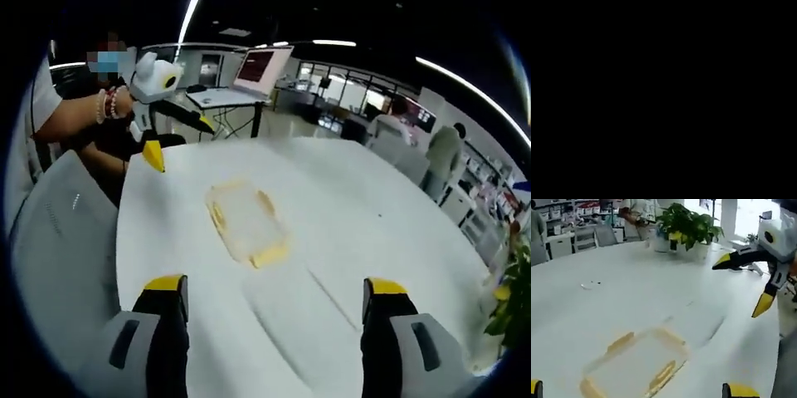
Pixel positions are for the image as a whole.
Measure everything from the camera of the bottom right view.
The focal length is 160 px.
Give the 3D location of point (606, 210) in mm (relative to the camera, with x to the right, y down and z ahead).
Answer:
(-1652, -2866, 4149)

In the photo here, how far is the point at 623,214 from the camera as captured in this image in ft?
4.771

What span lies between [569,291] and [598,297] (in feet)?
0.395

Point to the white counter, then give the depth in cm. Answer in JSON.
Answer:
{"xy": [548, 328], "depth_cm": 28.9}

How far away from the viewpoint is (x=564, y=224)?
3521 mm

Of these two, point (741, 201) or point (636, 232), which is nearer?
point (636, 232)

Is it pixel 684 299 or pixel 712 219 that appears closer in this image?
pixel 684 299

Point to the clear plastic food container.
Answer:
(635,371)

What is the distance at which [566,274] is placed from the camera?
0.585 meters

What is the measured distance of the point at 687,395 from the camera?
0.688 feet

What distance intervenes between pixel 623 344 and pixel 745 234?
6105mm

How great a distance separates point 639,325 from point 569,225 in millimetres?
4604

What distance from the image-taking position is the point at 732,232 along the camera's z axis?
16.908 ft

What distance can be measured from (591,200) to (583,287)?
5875 mm

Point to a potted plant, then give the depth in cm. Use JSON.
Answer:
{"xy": [687, 225], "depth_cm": 76.4}

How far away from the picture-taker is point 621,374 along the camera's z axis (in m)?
0.229

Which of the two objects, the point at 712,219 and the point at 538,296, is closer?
the point at 538,296

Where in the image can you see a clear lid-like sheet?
(695, 325)

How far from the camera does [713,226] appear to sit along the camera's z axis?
0.793 meters

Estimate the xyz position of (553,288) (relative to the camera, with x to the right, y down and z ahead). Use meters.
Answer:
(-0.400, -0.044, 0.465)

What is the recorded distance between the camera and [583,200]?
14.016 ft
